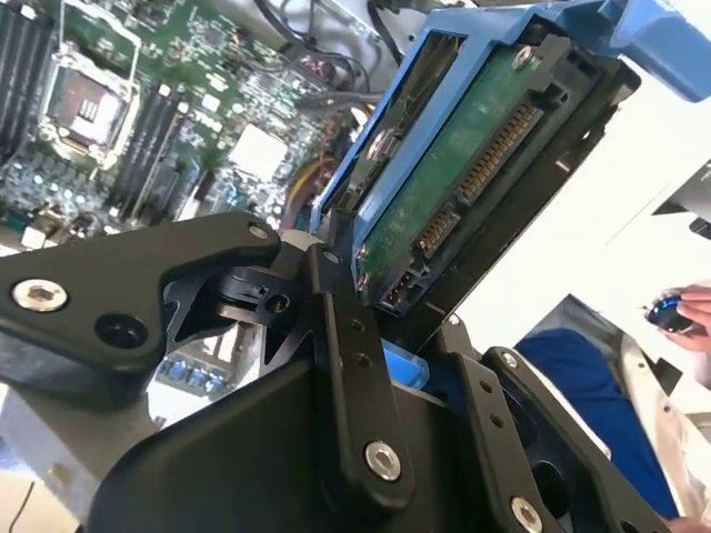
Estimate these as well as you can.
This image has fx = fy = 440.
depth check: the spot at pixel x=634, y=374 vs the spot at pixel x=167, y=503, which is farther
The spot at pixel x=634, y=374 sits farther back.
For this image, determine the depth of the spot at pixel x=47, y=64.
407mm from the camera.
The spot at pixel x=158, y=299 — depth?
It's 75mm away.
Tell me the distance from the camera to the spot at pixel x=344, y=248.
That's 130mm.
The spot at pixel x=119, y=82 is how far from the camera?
417mm, roughly.
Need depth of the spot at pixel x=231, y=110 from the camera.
Roughly 440mm.
